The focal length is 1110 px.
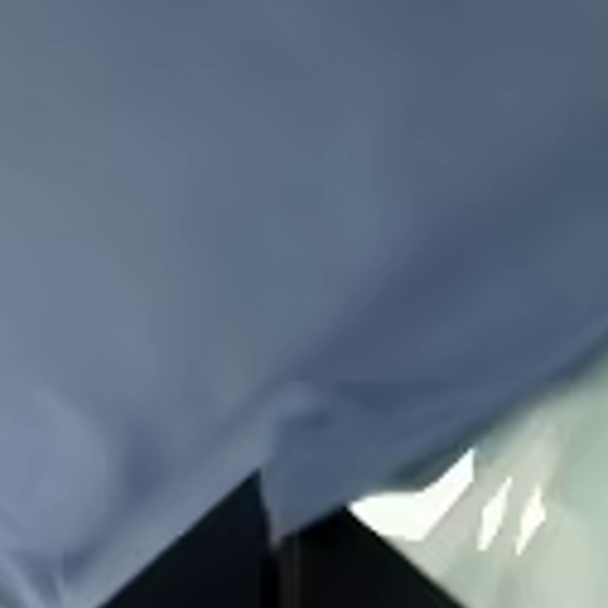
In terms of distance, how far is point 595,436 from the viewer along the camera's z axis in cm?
21.0

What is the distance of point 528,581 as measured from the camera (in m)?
0.235

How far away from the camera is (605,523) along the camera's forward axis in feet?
0.711

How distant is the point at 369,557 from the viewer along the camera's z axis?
0.152m

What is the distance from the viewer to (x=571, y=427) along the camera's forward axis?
21.2 centimetres
